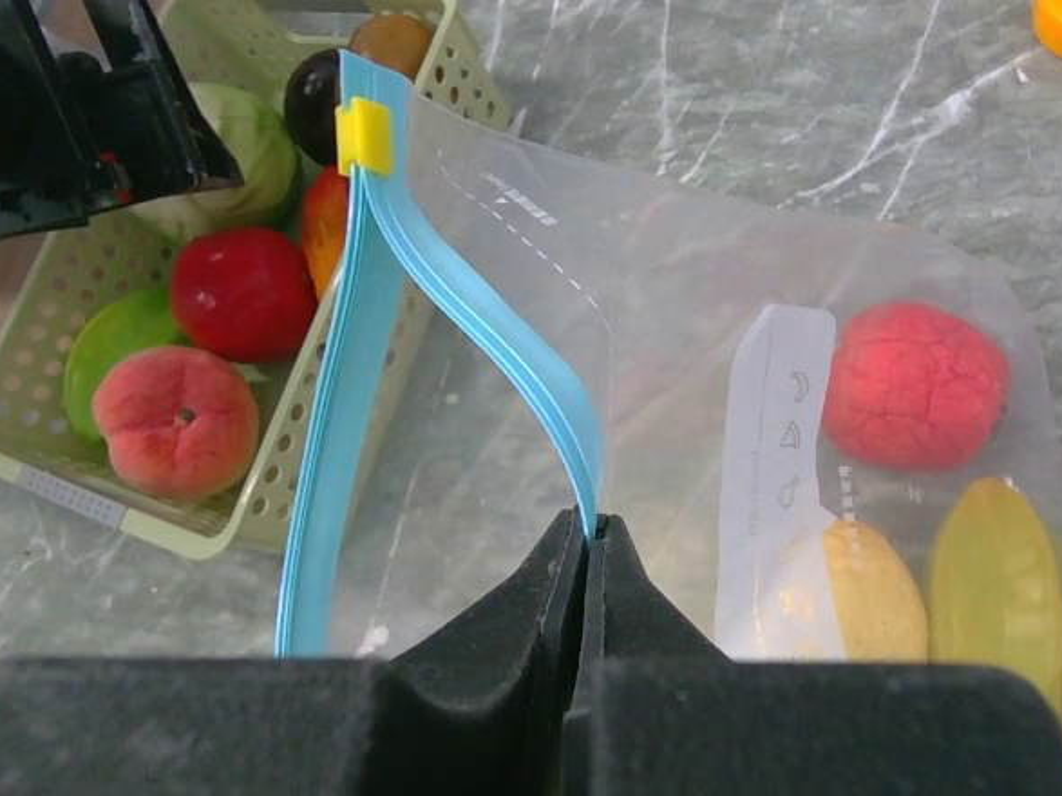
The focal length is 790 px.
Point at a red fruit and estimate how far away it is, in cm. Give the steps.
Pixel: (918, 369)
Endpoints: (832, 367), (1003, 409)
Apparent size = sqrt((1003 - 832)^2 + (409 - 367)^2) = 176 px
True size: about 6.3 cm
Distance from the camera = focal length * true size / apparent size = 790 * 6.3 / 176 = 28.3 cm
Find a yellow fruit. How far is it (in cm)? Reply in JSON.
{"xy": [1008, 596], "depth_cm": 25.9}
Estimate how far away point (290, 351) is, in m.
0.43
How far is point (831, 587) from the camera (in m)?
0.28
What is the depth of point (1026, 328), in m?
0.33
